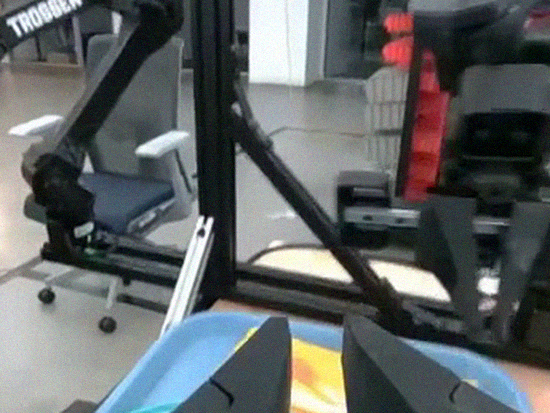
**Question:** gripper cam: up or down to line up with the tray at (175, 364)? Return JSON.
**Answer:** {"answer": "down"}

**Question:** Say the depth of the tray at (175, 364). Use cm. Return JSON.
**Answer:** {"answer_cm": 52.3}

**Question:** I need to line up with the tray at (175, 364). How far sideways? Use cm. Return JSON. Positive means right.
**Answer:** {"right_cm": -10.0}

